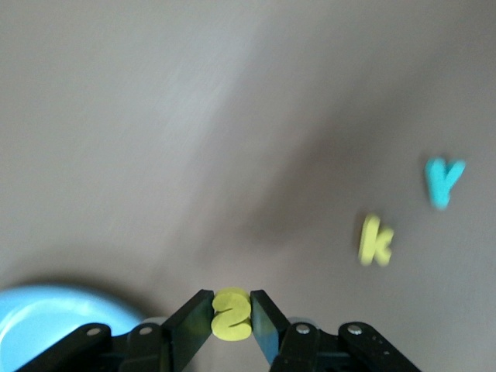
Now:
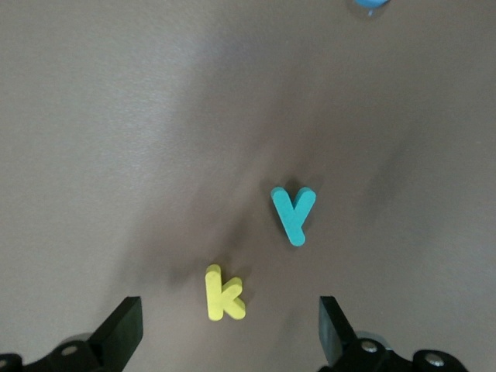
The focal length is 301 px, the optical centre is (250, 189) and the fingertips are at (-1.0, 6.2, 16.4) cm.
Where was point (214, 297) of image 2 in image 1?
[368, 244]
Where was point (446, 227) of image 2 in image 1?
out of view
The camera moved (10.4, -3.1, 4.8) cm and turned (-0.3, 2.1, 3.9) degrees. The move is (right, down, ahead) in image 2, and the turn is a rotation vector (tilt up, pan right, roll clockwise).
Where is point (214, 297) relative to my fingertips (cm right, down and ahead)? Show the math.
Same point in image 1: (368, 244)
Lens distortion: small
Corrected for the turn = (368, 244) rotated by (0.3, -2.1, -3.9) degrees = (359, 234)
Shift in x = 359 - 214 = 145 px
Pixels from centre = 359 - 250 = 109 px
Depth = (focal length * move right - pixels from centre * move ahead) / shift = (301 * 10.4 - 109 * 4.8) / 145 = (3130.4 - 523.2) / 145 = 2607.2 / 145 = 18.0 cm
Right of the camera = (x - centre x) * depth / focal length = (214 - 250) * 18.0 / 301 = -2.2 cm
Down from the camera = (y - centre y) * depth / focal length = (297 - 189) * 18.0 / 301 = 6.5 cm
From the fingertips = (right, down, depth) - fingertips = (-2.2, 6.5, 18.0) - (-1.0, 6.2, 16.4) = (-1.2, 0.3, 1.6) cm
Between the fingers? no
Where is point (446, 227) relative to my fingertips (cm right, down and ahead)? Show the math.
Same point in image 1: out of view, so can't triangulate
Estimated depth ≈ 17.7 cm
Right of the camera = (x - centre x) * depth / focal length = (446 - 250) * 17.7 / 301 = 11.5 cm
Down from the camera = (y - centre y) * depth / focal length = (227 - 189) * 17.7 / 301 = 2.2 cm
From the fingertips = (right, down, depth) - fingertips = (11.5, 2.2, 17.7) - (-1.0, 6.2, 16.4) = (12.5, -4.0, 1.3) cm
Between the fingers? no
